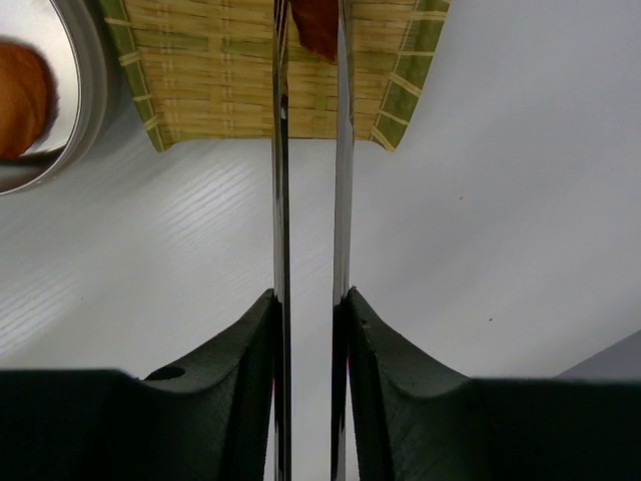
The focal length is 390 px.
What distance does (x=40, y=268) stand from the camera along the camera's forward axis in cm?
23.9

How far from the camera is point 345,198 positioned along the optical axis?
10.07 inches

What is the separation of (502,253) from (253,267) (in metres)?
0.188

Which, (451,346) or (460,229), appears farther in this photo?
(451,346)

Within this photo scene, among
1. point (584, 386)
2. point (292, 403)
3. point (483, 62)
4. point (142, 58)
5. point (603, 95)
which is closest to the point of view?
point (584, 386)

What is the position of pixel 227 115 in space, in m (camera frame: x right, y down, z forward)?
(-0.046, -0.064, 0.195)

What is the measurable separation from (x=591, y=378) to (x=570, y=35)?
0.330 meters

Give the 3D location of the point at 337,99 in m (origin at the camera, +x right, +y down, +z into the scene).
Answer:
(0.009, -0.074, 0.202)

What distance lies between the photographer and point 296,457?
0.373 metres

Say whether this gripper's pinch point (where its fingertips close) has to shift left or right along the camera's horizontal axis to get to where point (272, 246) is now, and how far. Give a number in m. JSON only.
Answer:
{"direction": "left", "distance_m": 0.028}

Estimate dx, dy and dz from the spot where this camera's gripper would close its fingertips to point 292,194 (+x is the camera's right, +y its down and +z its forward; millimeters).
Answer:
(-14, -51, 98)

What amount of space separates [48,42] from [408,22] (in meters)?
0.171

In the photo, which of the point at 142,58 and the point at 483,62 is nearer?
the point at 142,58

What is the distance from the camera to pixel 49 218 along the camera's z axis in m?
0.226

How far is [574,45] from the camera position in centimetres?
23.4

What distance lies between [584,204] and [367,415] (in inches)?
11.64

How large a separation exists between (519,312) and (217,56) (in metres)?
0.305

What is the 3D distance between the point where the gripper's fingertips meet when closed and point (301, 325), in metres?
0.155

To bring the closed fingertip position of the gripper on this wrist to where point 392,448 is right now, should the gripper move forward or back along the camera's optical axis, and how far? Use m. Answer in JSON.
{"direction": "back", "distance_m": 0.093}

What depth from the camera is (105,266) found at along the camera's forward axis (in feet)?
0.809

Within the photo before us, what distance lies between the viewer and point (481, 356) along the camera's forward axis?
0.354 meters

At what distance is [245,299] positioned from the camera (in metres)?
0.277

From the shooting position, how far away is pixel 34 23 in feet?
0.585

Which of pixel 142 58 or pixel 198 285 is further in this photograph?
pixel 198 285

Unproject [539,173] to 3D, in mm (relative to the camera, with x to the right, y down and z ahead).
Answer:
(154, -49, 273)

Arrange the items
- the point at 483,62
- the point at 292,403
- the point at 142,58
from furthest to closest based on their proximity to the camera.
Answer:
1. the point at 292,403
2. the point at 483,62
3. the point at 142,58

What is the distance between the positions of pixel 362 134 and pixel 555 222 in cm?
18.4
